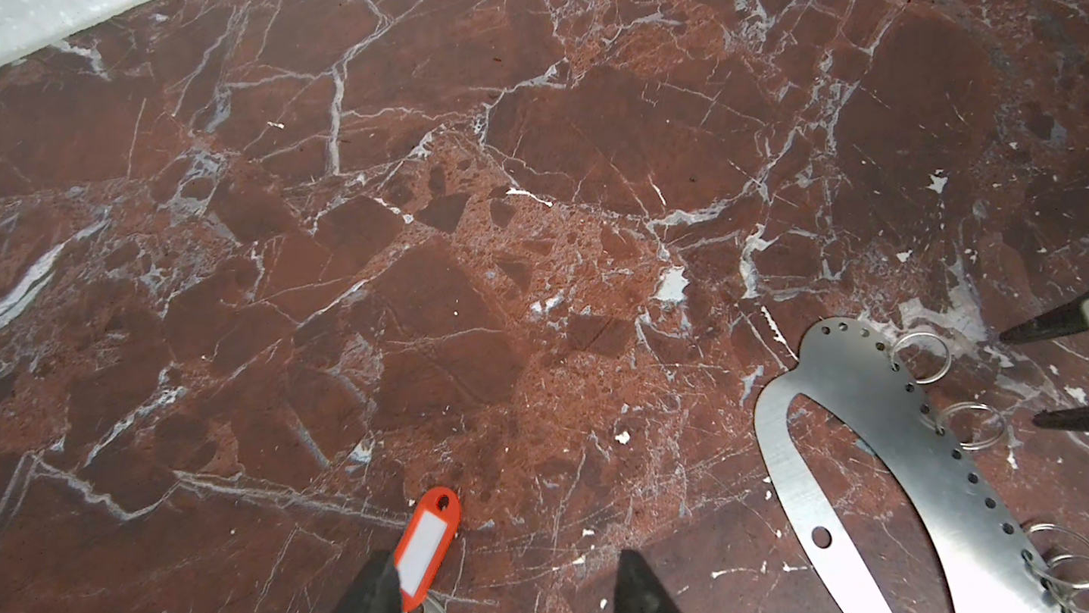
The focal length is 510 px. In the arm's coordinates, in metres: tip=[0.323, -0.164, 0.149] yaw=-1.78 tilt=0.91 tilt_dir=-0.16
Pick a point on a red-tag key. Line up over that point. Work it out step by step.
Red-tag key: pixel (425, 546)
Where the gripper would land: (522, 565)
Gap right in the image: about -0.041 m
Gap up in the image: about 0.008 m
Image right, in the arm's axes = (cos(yaw), sin(yaw)) = (cos(-1.78), sin(-1.78)) = (-0.208, -0.978)
Image up, in the arm's axes = (-sin(yaw), cos(yaw)) = (0.978, -0.208)
Move = gap right * image right + gap up * image up = -0.041 * (-0.208, -0.978) + 0.008 * (0.978, -0.208) = (0.016, 0.038) m
Target = tip + move = (0.323, -0.164) + (0.016, 0.038) = (0.339, -0.126) m
Length of the move = sqrt(0.016^2 + 0.038^2) = 0.041 m
Lined up before the move (within 0.02 m)? 0.041 >= 0.02, so no
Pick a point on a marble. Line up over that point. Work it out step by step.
Marble: pixel (490, 232)
Where the gripper would land: (522, 565)
Gap right in the image: about -0.015 m
Gap up in the image: about 0.155 m
Image right, in the arm's axes = (cos(yaw), sin(yaw)) = (cos(-1.78), sin(-1.78)) = (-0.208, -0.978)
Image up, in the arm's axes = (-sin(yaw), cos(yaw)) = (0.978, -0.208)
Move = gap right * image right + gap up * image up = -0.015 * (-0.208, -0.978) + 0.155 * (0.978, -0.208) = (0.155, -0.018) m
Target = tip + move = (0.323, -0.164) + (0.155, -0.018) = (0.478, -0.182) m
Length of the move = sqrt(0.155^2 + (-0.018)^2) = 0.156 m
Lined up before the move (within 0.02 m)? 0.156 >= 0.02, so no
